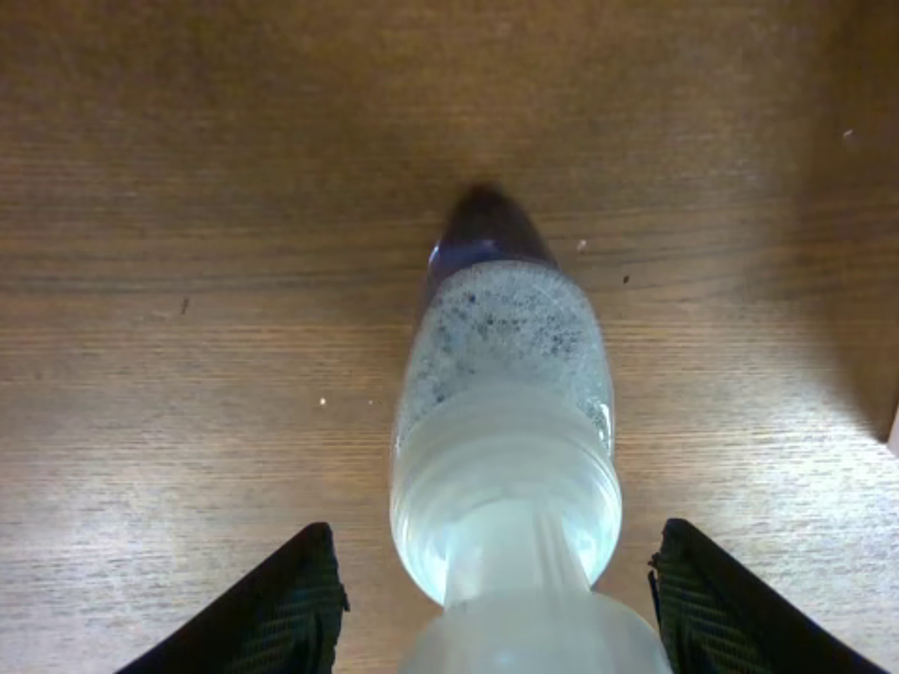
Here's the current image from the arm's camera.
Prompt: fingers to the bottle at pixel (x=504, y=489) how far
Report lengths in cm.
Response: Close to 1.4 cm.

